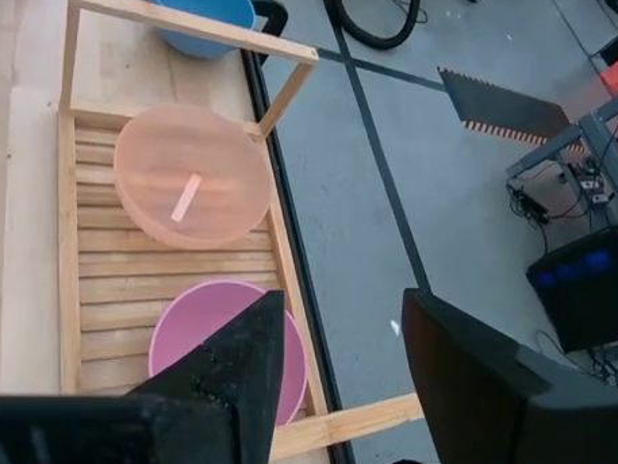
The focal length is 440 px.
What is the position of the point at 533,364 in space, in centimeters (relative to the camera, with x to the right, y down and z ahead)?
(3.5, 2.0, 6.8)

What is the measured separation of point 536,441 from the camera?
0.183 ft

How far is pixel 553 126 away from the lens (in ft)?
10.546

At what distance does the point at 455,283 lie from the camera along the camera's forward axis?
196.0cm

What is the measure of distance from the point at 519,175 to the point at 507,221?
16.49 inches

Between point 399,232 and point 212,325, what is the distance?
1.574m

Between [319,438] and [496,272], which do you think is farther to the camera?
[496,272]

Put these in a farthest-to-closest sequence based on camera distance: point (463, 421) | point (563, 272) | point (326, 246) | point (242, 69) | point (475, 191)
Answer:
point (475, 191), point (563, 272), point (326, 246), point (242, 69), point (463, 421)

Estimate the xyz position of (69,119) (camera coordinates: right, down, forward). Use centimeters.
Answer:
(-26.0, -12.2, 46.6)

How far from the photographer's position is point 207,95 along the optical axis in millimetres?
606

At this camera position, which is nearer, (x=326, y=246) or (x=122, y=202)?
(x=122, y=202)

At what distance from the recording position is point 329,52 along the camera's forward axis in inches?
89.82

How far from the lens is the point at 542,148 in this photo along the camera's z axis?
8.232 ft

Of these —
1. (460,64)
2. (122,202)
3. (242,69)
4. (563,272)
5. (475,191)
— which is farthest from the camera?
(460,64)

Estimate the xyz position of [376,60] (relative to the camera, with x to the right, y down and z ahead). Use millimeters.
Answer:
(380, -969, 2467)

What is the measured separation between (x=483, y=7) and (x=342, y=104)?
228.8cm

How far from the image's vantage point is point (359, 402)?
57.55 inches

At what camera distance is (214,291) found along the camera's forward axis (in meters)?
0.416

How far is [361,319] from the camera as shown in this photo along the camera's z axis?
5.301 ft

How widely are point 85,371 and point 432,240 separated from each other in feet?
5.901

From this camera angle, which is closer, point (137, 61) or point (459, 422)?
point (459, 422)

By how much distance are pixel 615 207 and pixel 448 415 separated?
2716mm

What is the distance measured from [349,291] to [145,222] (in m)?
1.282
